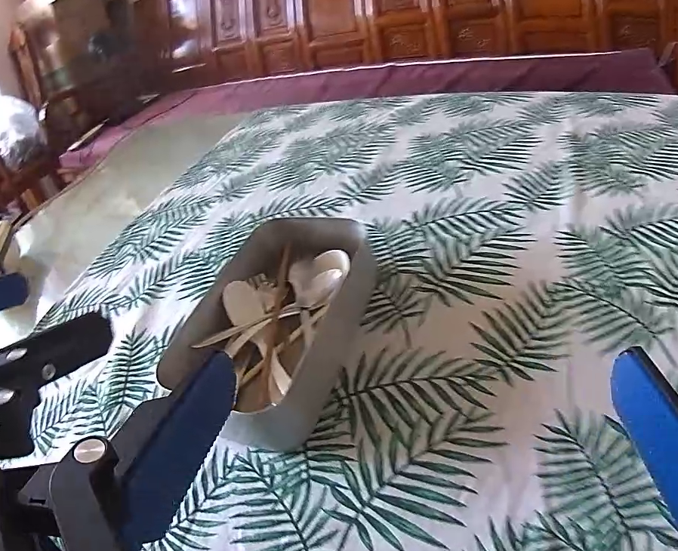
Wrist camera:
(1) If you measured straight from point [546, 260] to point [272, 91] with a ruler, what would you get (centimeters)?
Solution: 120.5 centimetres
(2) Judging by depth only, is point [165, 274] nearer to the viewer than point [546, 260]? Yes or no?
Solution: No
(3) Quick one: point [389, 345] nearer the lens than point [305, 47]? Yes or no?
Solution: Yes
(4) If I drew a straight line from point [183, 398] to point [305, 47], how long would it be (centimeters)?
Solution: They're about 158.7 centimetres apart.
